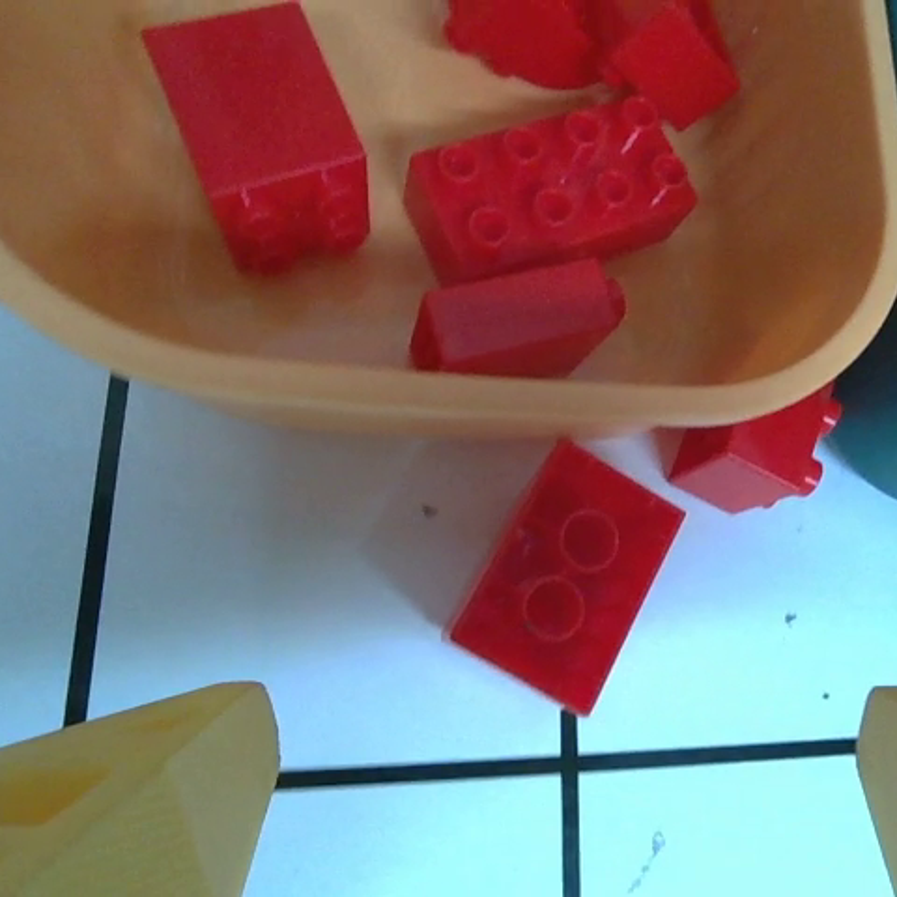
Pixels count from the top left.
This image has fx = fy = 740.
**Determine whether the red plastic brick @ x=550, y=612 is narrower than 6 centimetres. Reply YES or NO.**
YES

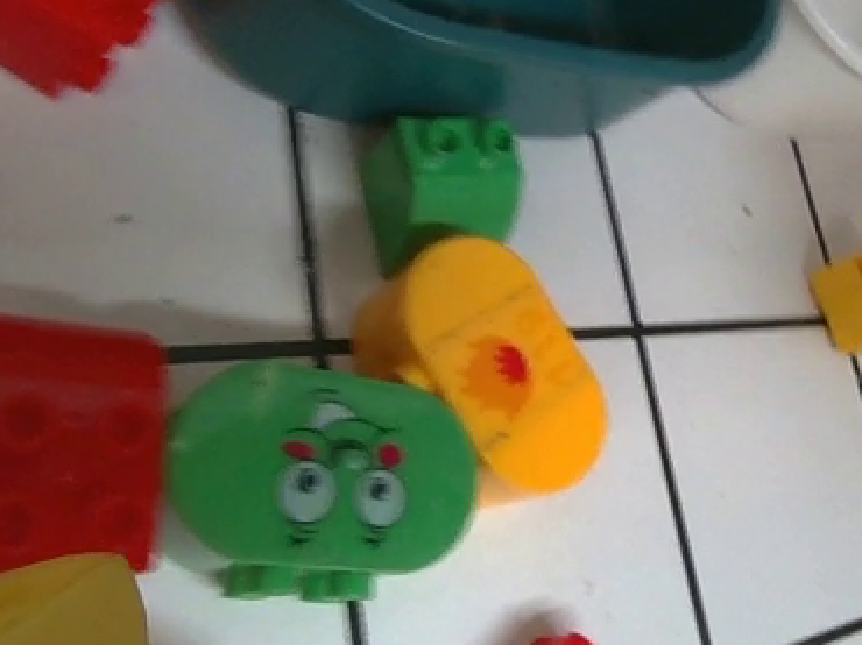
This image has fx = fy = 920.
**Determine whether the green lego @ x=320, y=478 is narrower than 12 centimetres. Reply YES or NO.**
YES

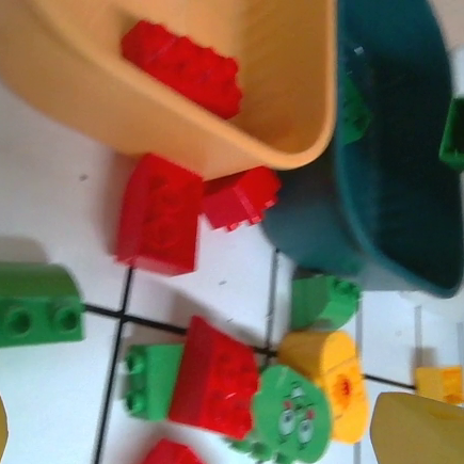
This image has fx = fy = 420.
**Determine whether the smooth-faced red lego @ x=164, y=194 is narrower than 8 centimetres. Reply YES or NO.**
YES

